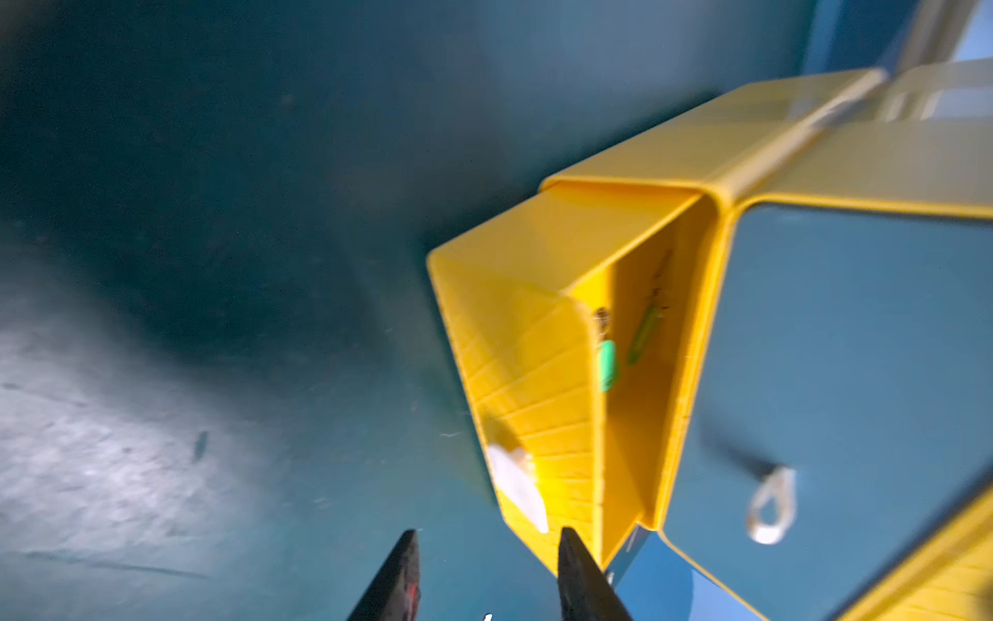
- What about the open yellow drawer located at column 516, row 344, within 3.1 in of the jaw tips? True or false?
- true
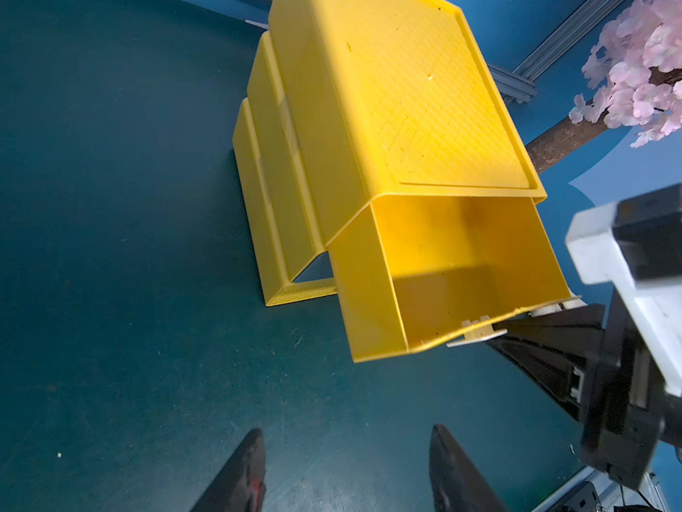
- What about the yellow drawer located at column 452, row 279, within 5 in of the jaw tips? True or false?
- false
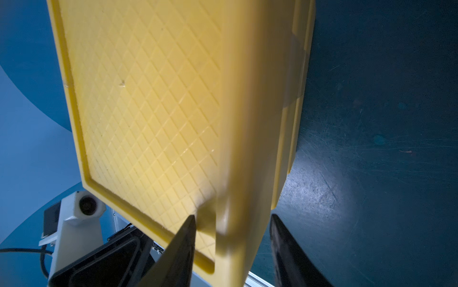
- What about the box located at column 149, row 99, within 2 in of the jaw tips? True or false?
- false
